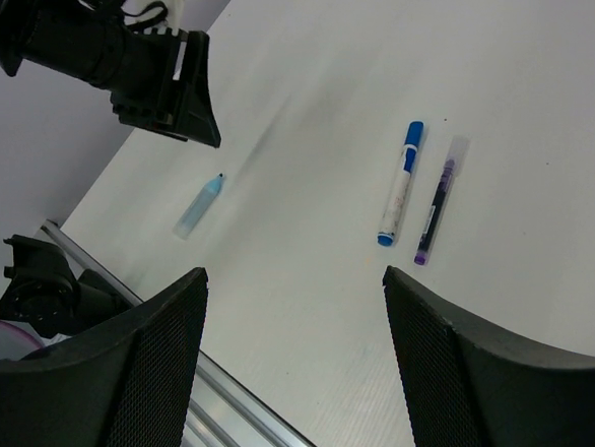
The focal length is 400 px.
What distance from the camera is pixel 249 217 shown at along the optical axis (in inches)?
19.21

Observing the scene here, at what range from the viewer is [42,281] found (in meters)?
0.40

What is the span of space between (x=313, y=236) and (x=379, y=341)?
135mm

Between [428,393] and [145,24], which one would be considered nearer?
[428,393]

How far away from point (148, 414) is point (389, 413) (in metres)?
0.27

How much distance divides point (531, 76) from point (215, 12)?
666 mm

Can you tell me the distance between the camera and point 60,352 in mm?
77

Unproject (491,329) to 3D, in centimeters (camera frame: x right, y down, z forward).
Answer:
(4.4, 2.4, 8.9)

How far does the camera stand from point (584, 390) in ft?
0.15

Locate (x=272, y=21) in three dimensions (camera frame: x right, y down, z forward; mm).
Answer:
(-42, -345, 676)

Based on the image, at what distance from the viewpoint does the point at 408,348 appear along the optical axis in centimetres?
11.8

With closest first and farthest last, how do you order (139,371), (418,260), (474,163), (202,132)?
1. (139,371)
2. (418,260)
3. (474,163)
4. (202,132)

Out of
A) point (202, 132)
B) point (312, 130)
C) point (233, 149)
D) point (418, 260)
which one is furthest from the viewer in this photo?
point (233, 149)

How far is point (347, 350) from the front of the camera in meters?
0.36

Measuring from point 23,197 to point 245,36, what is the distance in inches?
18.83

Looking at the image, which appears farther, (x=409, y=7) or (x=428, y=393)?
(x=409, y=7)

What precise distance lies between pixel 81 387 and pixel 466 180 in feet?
1.24

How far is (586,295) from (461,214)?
0.12 meters

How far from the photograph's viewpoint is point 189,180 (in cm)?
57.7

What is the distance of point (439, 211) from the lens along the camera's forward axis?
0.38 m

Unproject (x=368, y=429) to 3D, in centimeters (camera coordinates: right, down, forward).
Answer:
(5.7, 16.7, 32.0)

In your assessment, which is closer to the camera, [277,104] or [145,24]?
[145,24]

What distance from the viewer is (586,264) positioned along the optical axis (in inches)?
11.93
